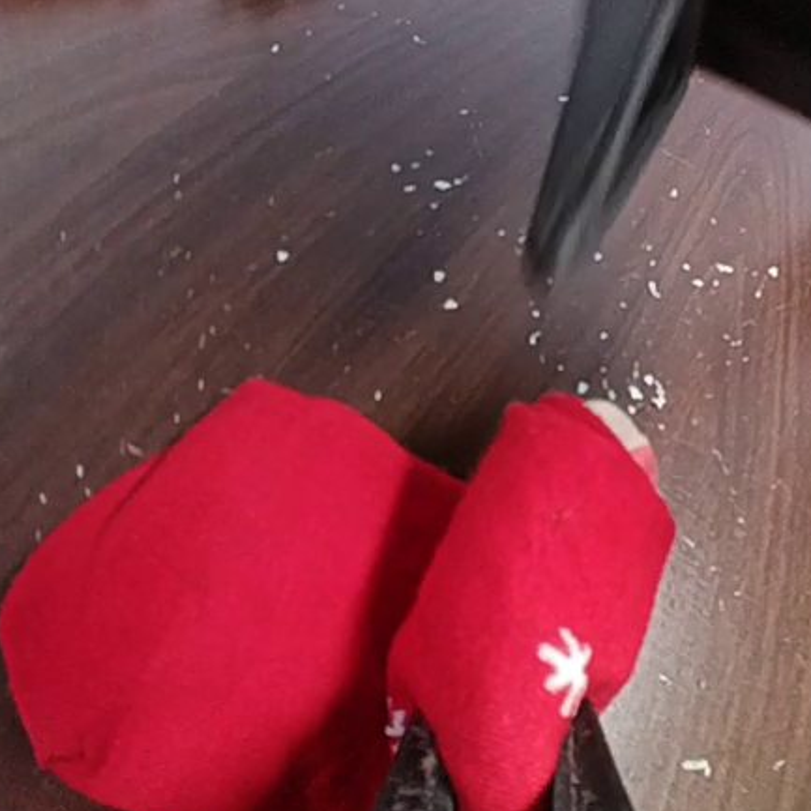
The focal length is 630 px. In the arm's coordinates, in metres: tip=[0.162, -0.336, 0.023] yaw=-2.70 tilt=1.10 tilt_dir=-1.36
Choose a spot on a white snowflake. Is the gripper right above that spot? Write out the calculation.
White snowflake: at (568, 662)
Where the gripper would land: (503, 725)
Offset right in the image ≈ -0.001 m
Offset up in the image ≈ 0.006 m
Image right, in the arm's axes = (cos(yaw), sin(yaw)) = (cos(-2.70), sin(-2.70)) = (-0.904, -0.427)
Image up, in the arm's axes = (-sin(yaw), cos(yaw)) = (0.427, -0.904)
Move = offset right * image right + offset up * image up = -0.001 * (-0.904, -0.427) + 0.006 * (0.427, -0.904) = (0.003, -0.005) m
Goal = tip + move = (0.162, -0.336) + (0.003, -0.005) = (0.165, -0.341) m
Length of the move = sqrt(0.003^2 + (-0.005)^2) = 0.006 m
Lined up (within 0.02 m)? 0.006 < 0.02, so yes
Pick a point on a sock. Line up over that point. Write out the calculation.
Sock: at (527, 620)
Where the gripper would land: (503, 725)
Offset right in the image ≈ -0.008 m (as if seen from straight overhead; perspective puts the point's pixel right of the landing spot)
Offset up in the image ≈ 0.011 m
Image right, in the arm's axes = (cos(yaw), sin(yaw)) = (cos(-2.70), sin(-2.70)) = (-0.904, -0.427)
Image up, in the arm's axes = (-sin(yaw), cos(yaw)) = (0.427, -0.904)
Move = offset right * image right + offset up * image up = -0.008 * (-0.904, -0.427) + 0.011 * (0.427, -0.904) = (0.012, -0.007) m
Goal = tip + move = (0.162, -0.336) + (0.012, -0.007) = (0.174, -0.343) m
Length of the move = sqrt(0.012^2 + (-0.007)^2) = 0.014 m
Lined up before moving (within 0.02 m)? 0.014 < 0.02, so yes
